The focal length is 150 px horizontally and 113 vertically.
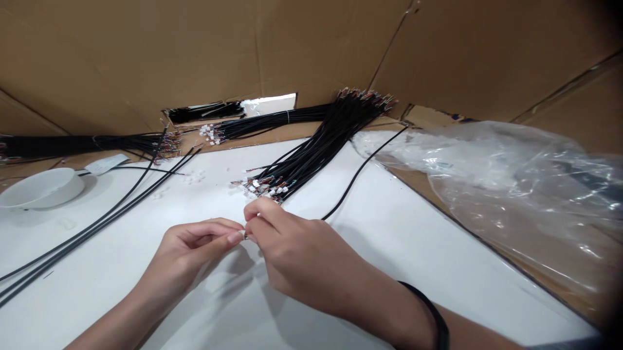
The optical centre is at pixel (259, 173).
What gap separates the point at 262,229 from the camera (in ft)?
0.420

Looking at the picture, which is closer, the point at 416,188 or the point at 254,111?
the point at 416,188

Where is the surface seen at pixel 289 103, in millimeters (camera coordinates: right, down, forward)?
(124, -389, 639)

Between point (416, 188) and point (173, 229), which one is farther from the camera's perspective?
point (416, 188)

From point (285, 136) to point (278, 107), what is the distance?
0.935ft

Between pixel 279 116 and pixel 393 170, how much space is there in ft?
1.069

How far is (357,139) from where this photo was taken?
1.215ft

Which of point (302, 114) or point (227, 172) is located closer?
point (227, 172)

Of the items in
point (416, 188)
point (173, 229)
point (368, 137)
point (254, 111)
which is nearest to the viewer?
point (173, 229)

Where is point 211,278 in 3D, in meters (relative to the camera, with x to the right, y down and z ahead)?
(-0.061, 0.175, 0.194)

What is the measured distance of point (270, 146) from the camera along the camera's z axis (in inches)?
15.67

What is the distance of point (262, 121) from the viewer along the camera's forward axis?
439 millimetres

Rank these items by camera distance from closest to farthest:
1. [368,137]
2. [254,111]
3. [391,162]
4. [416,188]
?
[416,188]
[391,162]
[368,137]
[254,111]

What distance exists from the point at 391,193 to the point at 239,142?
1.170 ft

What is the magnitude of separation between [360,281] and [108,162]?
0.553m

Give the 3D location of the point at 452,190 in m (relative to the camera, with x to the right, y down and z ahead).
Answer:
(0.280, 0.032, 0.223)

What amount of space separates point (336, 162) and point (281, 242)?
0.286m

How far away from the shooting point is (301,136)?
417 mm

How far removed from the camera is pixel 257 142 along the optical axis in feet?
1.353

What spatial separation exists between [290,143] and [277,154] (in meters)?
0.060

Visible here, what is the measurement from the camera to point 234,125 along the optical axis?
0.431 metres

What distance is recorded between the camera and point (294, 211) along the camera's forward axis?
0.256 meters

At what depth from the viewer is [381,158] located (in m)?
0.312
